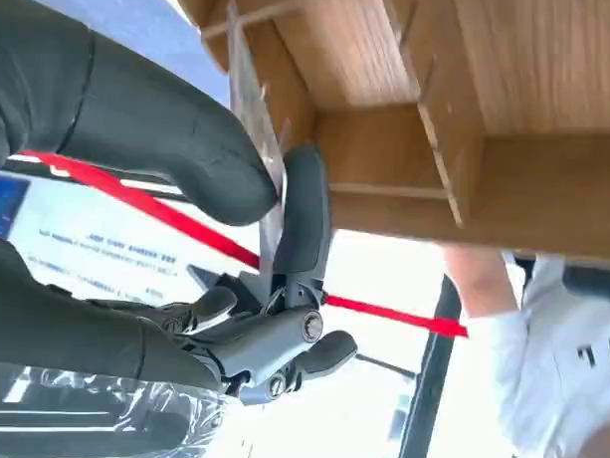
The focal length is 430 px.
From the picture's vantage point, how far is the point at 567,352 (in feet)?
2.47

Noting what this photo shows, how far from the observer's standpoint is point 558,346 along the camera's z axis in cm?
76.4

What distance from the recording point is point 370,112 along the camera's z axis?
281 mm

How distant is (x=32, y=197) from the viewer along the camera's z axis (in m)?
4.43

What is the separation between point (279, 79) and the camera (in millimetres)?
257

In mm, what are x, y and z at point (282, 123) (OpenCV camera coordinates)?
(-14, -64, 265)

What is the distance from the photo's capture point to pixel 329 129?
0.29m

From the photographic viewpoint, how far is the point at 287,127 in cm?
26.9

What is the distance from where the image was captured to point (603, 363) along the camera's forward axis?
2.369ft

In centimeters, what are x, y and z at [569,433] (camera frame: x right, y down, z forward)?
(42.9, 33.3, 71.5)

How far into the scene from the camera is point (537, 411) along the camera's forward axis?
0.75 metres
